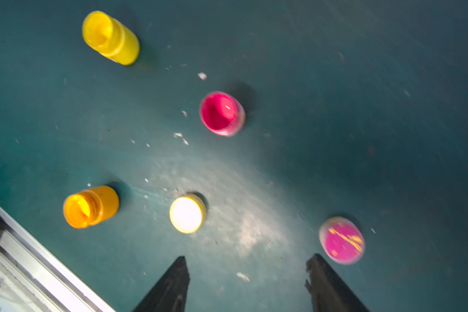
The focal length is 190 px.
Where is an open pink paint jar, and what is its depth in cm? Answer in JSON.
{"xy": [222, 113], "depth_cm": 17.0}
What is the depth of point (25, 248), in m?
0.23
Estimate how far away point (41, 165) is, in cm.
22.4
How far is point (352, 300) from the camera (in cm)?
6.7
